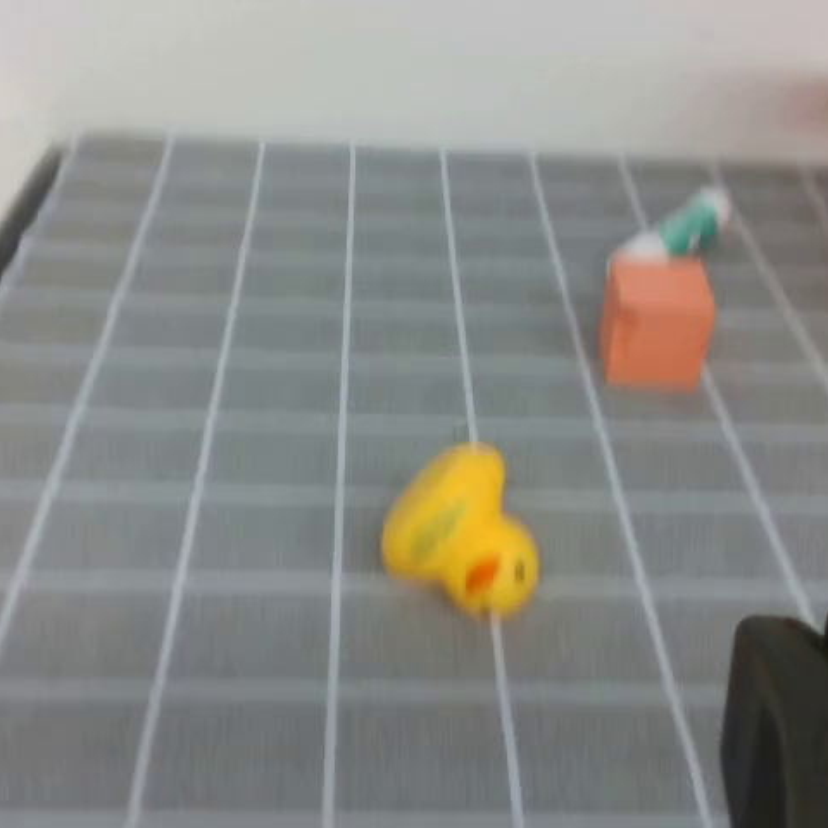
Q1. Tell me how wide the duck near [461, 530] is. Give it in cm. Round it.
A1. 4 cm

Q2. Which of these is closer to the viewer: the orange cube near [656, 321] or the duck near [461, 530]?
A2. the duck

